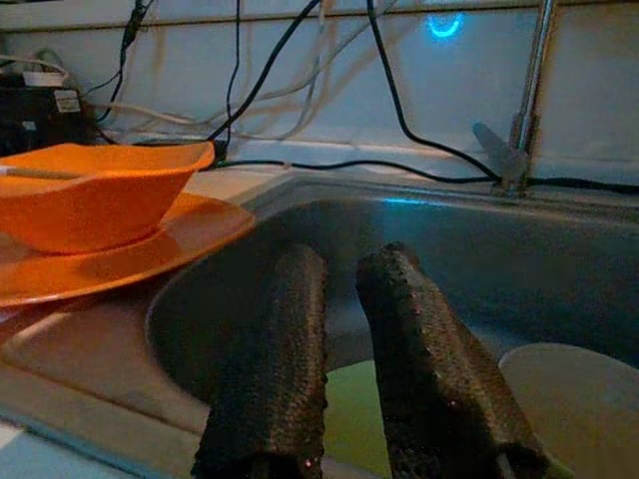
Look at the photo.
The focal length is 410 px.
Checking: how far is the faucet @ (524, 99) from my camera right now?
0.424 meters.
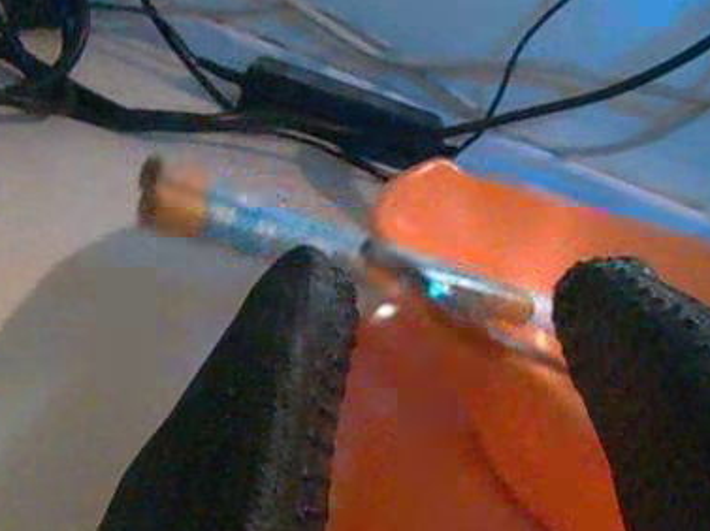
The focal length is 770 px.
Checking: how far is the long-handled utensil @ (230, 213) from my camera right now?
0.099 meters.
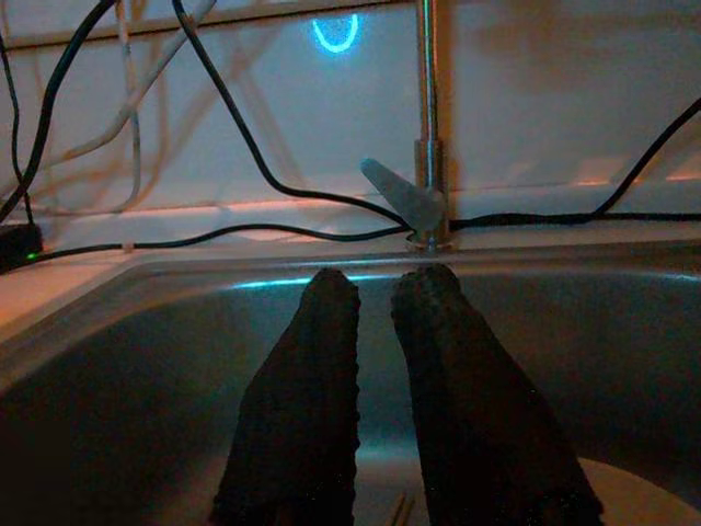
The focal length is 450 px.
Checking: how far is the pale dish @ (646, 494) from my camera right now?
0.284 meters.
